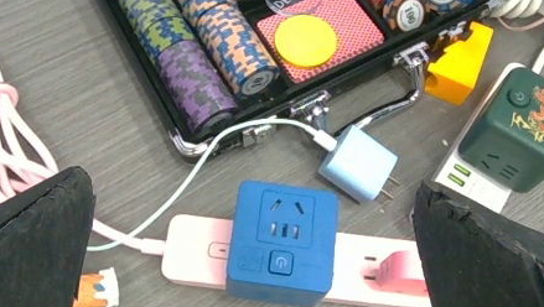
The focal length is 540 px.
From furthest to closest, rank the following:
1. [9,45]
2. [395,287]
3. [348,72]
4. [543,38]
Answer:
[543,38]
[9,45]
[348,72]
[395,287]

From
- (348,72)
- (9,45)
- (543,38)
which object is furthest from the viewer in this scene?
(543,38)

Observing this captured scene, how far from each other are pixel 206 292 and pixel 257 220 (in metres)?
0.096

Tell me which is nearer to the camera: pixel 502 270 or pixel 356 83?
pixel 502 270

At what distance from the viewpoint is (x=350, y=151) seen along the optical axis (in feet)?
1.271

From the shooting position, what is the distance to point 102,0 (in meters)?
0.432

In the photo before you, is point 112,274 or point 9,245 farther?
point 112,274

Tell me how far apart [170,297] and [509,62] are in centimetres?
34.3

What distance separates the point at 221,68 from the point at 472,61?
20.1 cm

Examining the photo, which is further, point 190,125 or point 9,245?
point 190,125

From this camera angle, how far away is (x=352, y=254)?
36.5 cm

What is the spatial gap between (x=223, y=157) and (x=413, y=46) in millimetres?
175

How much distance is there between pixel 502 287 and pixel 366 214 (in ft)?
1.019

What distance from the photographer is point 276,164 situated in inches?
16.41

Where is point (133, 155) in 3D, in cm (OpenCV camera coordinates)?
(-10.7, 0.1, 41.2)

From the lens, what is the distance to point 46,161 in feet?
1.278

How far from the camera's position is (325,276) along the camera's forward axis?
0.981 feet

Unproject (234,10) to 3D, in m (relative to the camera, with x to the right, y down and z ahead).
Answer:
(-0.030, -0.114, 0.418)

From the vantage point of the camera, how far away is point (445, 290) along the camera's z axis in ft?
0.409

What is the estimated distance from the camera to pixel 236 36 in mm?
404

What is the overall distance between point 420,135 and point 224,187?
16.3 centimetres

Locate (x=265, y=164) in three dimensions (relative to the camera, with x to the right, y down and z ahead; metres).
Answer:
(-0.005, 0.008, 0.416)

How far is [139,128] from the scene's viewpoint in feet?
1.383
